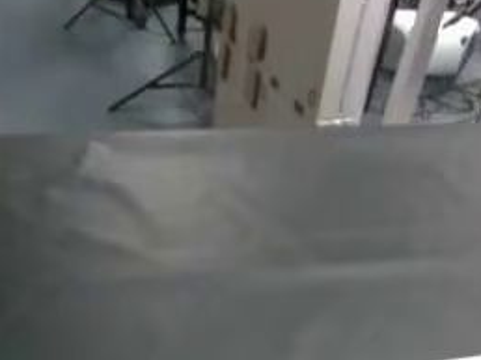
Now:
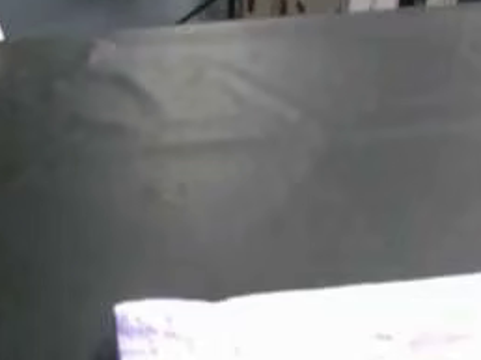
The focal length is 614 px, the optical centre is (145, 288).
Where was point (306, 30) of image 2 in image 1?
[289, 145]
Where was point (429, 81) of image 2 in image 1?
[419, 208]
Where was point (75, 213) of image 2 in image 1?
[71, 349]
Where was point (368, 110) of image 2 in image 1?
[362, 239]
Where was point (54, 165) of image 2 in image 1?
[48, 288]
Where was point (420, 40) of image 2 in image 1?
[407, 160]
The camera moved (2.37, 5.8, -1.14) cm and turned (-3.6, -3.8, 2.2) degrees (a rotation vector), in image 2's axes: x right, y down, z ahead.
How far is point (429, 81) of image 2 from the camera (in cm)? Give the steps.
Match in image 1: (419, 208)
Lens distortion: small
Corrected for the turn = (419, 208) rotated by (3.6, 3.8, -2.2) degrees = (469, 153)
Shift in y = 153 − 81 = 72 px
Pixels from centre = 153 − 288 = -135 px
Depth = (focal length × move down − pixels from centre × move ahead) / shift = (614 × 5.8 − (-135) × (-1.14)) / 72 = (3561.2 − 153.9) / 72 = 3407.3 / 72 = 47.3 cm
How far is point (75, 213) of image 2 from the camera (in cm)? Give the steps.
Match in image 1: (71, 349)
Lens distortion: small
Corrected for the turn = (71, 349) rotated by (3.6, 3.8, -2.2) degrees = (114, 312)
Shift in y = 312 − 213 = 99 px
Pixels from centre = 312 − 288 = 24 px
Depth = (focal length × move down − pixels from centre × move ahead) / shift = (614 × 5.8 − 24 × (-1.14)) / 99 = (3561.2 − (-27.36)) / 99 = 3588.56 / 99 = 36.2 cm
